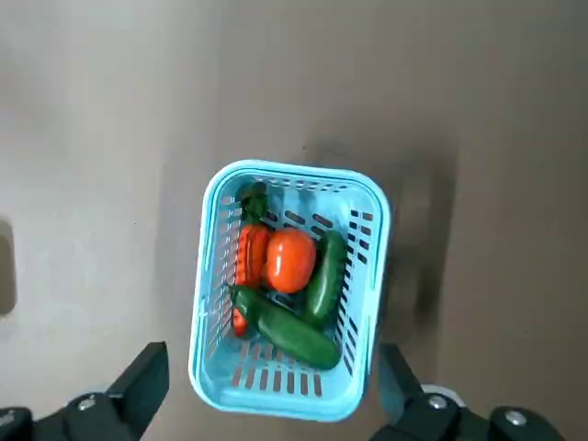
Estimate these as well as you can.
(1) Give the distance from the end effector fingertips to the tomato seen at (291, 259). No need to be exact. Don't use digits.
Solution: Thirty-one centimetres.
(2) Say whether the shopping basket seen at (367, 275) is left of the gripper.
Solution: No.
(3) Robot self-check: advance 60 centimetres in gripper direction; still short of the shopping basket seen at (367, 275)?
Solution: No.
